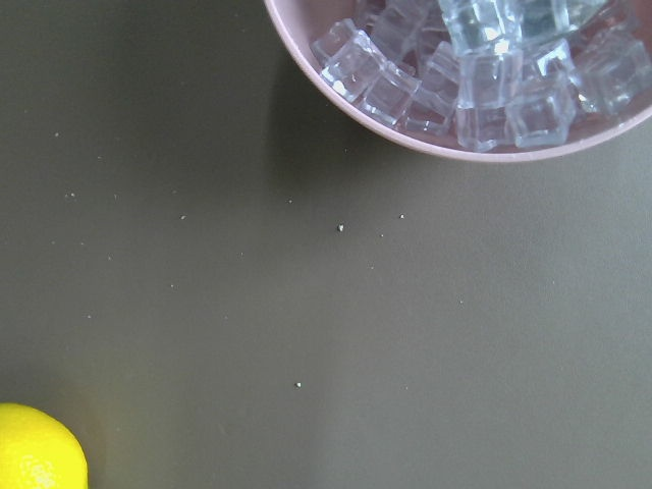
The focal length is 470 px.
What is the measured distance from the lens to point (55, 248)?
30.6cm

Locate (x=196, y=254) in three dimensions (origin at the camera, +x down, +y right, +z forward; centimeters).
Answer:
(0.7, -8.3, 29.9)

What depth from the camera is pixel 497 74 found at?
0.209 metres

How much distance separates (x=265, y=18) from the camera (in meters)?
0.293

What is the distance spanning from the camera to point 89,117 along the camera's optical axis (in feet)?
0.992

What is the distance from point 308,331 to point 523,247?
0.141 m

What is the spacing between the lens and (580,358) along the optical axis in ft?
0.930

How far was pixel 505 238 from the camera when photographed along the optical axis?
0.937ft

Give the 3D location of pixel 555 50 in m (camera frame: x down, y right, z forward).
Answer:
(-0.086, 0.103, 0.211)

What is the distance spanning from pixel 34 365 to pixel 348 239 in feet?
0.729

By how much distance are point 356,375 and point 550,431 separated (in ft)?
0.400

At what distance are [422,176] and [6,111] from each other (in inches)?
10.71

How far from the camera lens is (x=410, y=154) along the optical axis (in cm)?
28.9

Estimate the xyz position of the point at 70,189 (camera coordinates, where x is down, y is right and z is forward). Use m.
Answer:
(-0.034, -0.166, 0.304)

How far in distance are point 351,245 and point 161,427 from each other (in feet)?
0.556

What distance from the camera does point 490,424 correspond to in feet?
0.944

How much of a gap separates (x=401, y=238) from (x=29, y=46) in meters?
0.271

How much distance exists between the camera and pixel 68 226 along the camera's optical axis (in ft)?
1.000
